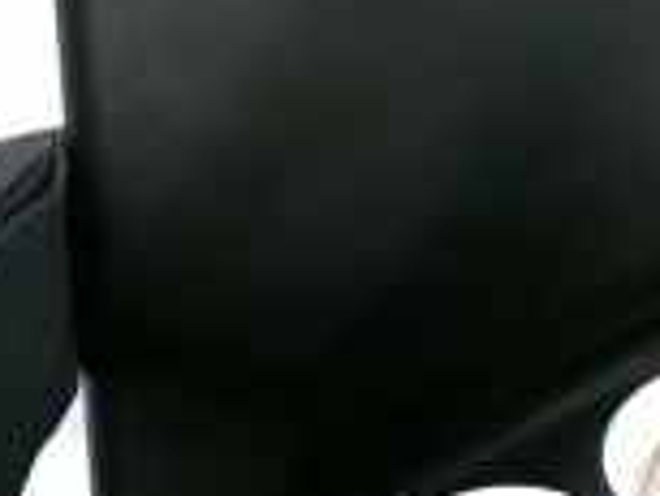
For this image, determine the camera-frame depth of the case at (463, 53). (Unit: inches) Somewhere near 3.1 in.
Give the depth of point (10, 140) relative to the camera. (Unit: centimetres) Point (10, 140) sits about 8.8 cm away.
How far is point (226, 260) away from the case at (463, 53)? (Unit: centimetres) Somewhere around 2.8 cm.
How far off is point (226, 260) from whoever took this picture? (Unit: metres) Maybe 0.084 m.
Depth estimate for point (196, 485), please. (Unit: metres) That's 0.091 m.
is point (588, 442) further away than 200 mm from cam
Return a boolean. False
